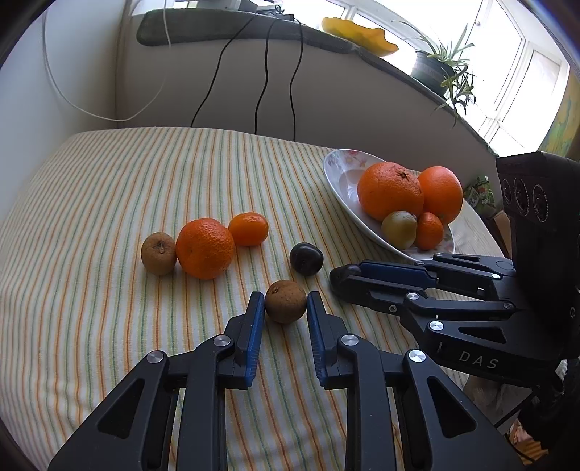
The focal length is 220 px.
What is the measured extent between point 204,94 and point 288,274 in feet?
1.248

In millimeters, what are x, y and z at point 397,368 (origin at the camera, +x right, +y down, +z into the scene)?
(41, 47, 64)

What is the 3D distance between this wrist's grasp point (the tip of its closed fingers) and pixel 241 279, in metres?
0.034

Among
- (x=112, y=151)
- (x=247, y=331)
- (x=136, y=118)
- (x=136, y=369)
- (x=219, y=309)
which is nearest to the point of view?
(x=136, y=369)

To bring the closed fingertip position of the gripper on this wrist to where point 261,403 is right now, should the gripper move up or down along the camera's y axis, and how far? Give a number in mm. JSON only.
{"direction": "down", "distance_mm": 53}

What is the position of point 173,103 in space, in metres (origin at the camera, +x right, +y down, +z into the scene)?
(-0.218, -0.267, 0.332)

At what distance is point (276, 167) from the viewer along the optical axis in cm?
24.1

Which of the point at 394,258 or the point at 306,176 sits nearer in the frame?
the point at 394,258

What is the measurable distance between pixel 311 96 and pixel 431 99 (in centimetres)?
33.9

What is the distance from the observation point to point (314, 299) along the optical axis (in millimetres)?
112

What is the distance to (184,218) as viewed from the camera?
0.162 meters

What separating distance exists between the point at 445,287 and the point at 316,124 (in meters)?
0.437

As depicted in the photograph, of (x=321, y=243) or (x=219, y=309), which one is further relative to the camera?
(x=321, y=243)

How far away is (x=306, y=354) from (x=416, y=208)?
16.5cm

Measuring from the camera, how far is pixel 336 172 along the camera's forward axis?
22.9 cm

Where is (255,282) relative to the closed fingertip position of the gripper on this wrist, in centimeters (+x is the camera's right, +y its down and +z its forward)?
(-2.0, -0.6, 1.6)

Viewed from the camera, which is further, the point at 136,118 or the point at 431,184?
the point at 136,118

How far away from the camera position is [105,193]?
150mm

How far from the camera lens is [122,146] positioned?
19.4 cm

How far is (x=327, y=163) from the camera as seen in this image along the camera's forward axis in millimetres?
216

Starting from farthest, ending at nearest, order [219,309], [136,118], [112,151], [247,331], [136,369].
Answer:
[136,118], [112,151], [219,309], [247,331], [136,369]

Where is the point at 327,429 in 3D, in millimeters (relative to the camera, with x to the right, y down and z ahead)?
(24, 109, 91)

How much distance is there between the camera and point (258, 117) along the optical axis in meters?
0.401

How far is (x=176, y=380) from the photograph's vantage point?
0.062 m

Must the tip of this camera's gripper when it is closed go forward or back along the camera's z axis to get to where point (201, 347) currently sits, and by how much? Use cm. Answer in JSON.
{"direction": "back", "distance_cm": 5.7}

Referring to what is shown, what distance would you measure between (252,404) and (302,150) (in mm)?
292

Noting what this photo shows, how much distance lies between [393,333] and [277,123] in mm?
437
